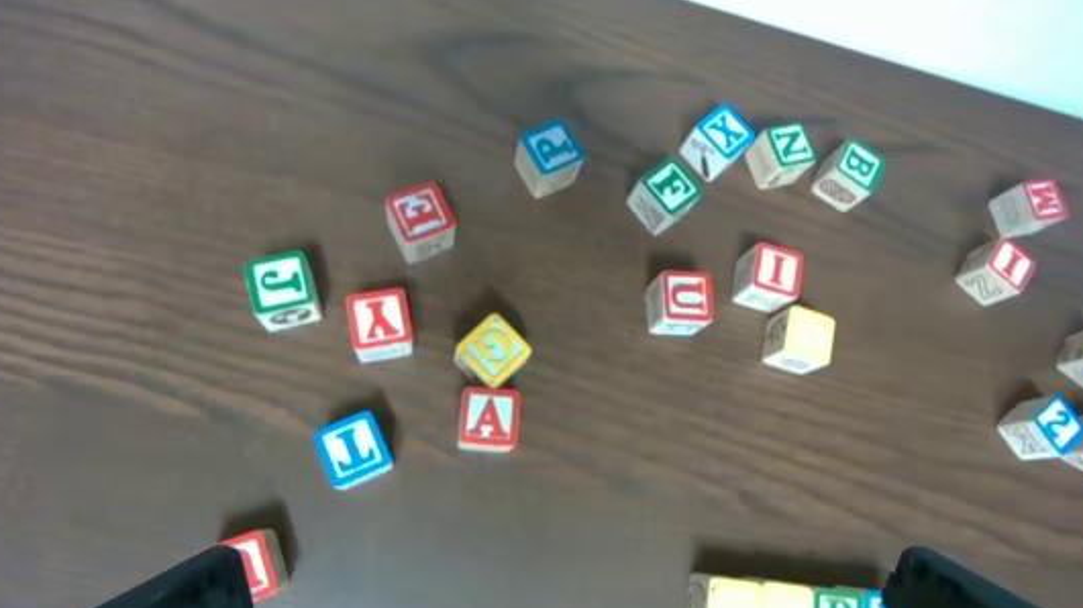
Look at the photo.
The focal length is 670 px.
In a NumPy image array indexed as img[row, col] with row 0 at the top, is the row index of the blue block at (347, 441) smaller than that of the plain yellow-faced cube at (800, 329)?
No.
Suppose the picture is drawn on a screen starting at its bottom row. Which shows up first, the yellow block at (788, 598) or the plain yellow-faced cube at (800, 329)?
The yellow block.
Would a line sliding down from the top of the photo reach the yellow block at (788, 598) before the blue block at (347, 441)?
No.
